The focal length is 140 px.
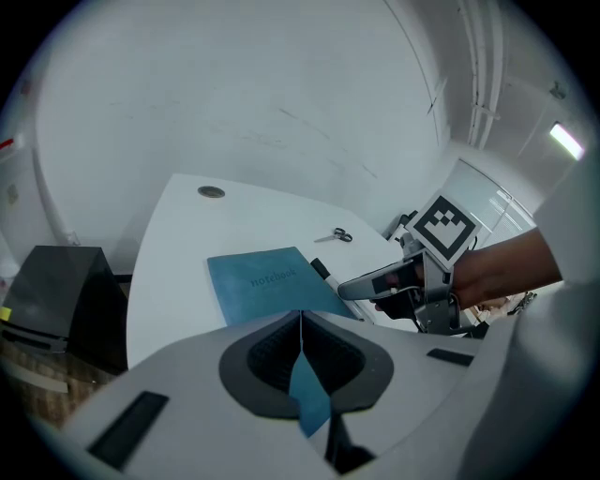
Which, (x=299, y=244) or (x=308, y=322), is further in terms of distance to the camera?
(x=299, y=244)

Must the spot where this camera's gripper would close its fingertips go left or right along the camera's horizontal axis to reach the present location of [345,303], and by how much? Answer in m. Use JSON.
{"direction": "right", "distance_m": 0.063}

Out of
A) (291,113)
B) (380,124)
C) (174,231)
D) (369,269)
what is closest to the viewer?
(174,231)

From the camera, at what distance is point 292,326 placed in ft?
0.307

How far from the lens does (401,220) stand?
196.5cm

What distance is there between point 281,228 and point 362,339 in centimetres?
28.0

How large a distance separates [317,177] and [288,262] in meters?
0.745

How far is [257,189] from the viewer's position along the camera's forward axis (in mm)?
450

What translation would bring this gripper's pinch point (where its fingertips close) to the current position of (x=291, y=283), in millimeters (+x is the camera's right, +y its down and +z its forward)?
(-17, 5, 78)

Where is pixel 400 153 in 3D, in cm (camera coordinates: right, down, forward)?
(97.6, -83.0, 104.7)

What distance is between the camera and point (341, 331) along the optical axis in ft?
0.240

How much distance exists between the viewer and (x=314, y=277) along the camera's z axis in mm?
215

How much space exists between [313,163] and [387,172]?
874 millimetres

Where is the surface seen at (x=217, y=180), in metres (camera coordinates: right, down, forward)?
(-0.248, -0.184, 0.382)

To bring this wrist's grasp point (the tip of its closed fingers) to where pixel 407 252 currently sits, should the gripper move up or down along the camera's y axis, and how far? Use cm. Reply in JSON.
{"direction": "up", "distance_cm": 3.8}

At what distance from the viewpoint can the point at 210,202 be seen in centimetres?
27.5

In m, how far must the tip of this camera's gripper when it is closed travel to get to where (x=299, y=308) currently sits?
0.059

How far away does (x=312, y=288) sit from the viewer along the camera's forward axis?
0.196m

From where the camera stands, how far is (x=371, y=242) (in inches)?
21.37

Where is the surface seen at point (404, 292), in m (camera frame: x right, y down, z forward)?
(0.138, 0.068, 0.153)

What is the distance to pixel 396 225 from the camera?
214.6 centimetres

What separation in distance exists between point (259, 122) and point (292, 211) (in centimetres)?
43.7

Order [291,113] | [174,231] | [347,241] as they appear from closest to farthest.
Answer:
[174,231], [347,241], [291,113]

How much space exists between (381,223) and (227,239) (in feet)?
6.649

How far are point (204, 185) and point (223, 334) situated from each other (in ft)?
1.288

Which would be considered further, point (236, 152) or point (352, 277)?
point (236, 152)

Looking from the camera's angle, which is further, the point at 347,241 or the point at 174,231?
the point at 347,241
